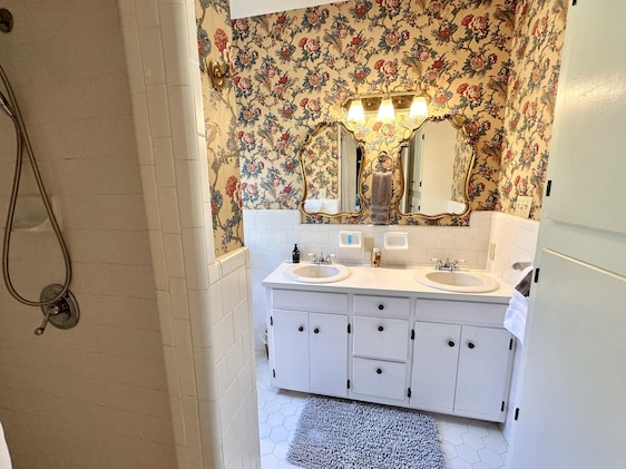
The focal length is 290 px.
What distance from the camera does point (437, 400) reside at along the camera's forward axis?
6.03 feet

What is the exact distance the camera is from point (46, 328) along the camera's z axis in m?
0.95

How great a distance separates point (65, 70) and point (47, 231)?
18.3 inches

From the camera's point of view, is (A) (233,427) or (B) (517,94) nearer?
(A) (233,427)

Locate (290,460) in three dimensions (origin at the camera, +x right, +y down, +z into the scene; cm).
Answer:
(-13, 127, 158)

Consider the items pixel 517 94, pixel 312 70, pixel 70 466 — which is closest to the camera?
pixel 70 466

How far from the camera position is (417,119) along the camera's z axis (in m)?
2.05

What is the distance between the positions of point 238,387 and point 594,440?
0.95 meters

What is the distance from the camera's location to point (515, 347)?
1670 millimetres

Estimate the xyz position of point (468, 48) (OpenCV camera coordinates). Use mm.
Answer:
(1003, -1201, 1927)

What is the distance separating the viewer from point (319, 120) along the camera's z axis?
2.20 metres

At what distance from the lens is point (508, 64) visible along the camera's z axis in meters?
1.91

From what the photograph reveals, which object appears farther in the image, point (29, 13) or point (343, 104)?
point (343, 104)

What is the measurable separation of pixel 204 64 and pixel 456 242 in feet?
6.45

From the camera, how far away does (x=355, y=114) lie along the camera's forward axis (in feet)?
6.84

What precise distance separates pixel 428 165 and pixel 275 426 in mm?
2040

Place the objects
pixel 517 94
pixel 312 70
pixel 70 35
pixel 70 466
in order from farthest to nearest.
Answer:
pixel 312 70 > pixel 517 94 > pixel 70 466 > pixel 70 35

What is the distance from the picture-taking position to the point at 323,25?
81.2 inches

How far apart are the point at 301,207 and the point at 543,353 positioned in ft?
5.65

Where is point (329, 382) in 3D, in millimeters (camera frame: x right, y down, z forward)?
(109, 1026, 1973)

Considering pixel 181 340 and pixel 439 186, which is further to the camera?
pixel 439 186

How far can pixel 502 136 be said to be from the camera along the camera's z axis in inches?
77.6

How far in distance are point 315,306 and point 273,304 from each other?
0.97 feet
